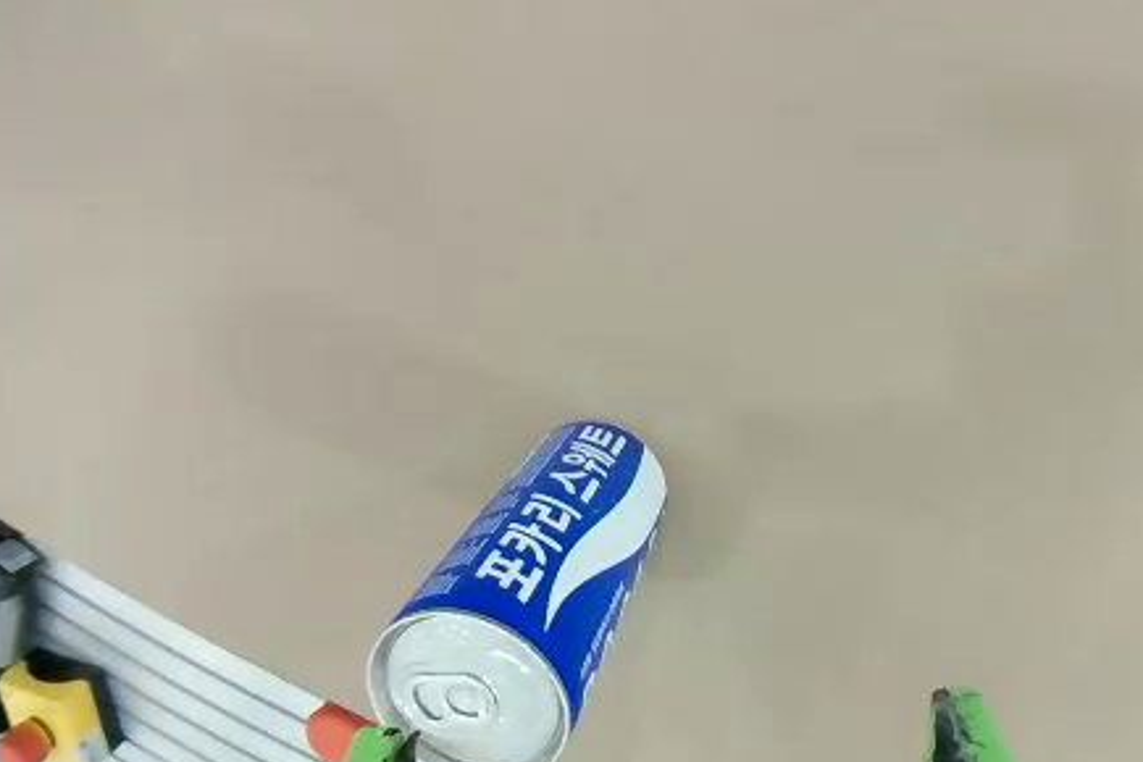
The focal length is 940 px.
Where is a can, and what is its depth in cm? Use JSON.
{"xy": [526, 592], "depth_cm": 22.4}
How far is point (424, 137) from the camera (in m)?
0.30
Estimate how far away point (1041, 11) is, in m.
0.25
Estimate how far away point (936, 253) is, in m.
0.29
